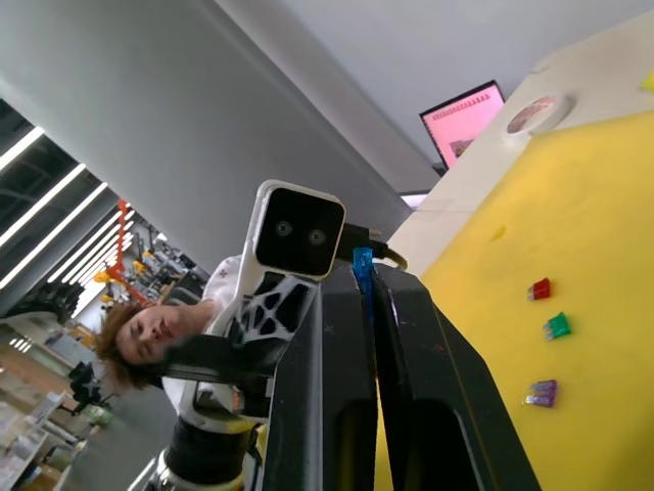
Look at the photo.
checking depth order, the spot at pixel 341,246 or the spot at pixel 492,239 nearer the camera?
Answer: spot at pixel 341,246
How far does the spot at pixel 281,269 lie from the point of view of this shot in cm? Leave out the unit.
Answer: 20.1
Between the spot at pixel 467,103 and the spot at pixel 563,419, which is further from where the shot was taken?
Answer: spot at pixel 467,103
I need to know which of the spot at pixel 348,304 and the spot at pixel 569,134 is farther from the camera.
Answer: spot at pixel 569,134
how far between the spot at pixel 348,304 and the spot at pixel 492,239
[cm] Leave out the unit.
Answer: 43.0
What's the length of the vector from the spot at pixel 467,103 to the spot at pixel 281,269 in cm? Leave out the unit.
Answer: 108.6
